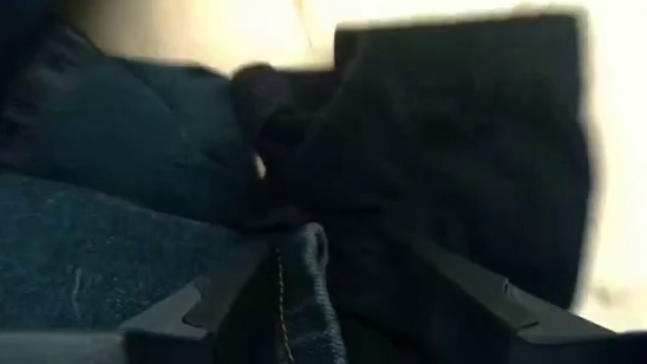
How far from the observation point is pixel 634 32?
142 millimetres

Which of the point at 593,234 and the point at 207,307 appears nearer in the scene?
the point at 207,307

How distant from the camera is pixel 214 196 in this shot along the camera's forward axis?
129 mm

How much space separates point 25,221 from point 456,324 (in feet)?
0.387

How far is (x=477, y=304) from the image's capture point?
0.069 metres

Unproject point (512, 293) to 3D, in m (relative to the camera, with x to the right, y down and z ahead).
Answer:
(0.035, 0.021, 0.071)

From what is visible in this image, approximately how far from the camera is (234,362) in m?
0.068

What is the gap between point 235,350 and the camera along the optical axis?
6.8 centimetres

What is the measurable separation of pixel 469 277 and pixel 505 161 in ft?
0.240

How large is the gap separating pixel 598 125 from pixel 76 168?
0.186 m

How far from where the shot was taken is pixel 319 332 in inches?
4.06

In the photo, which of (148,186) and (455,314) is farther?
(148,186)

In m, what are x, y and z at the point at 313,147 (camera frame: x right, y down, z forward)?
(-0.003, -0.011, 0.125)

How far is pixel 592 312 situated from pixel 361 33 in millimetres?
140

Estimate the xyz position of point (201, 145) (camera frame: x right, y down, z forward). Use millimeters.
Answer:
(-42, -12, 129)

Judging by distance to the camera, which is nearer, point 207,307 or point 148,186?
point 207,307

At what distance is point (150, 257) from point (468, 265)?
88mm

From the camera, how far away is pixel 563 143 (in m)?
0.138

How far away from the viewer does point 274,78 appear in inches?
5.21

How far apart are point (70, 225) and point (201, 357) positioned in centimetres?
8.2

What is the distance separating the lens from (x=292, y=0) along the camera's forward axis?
14.0cm
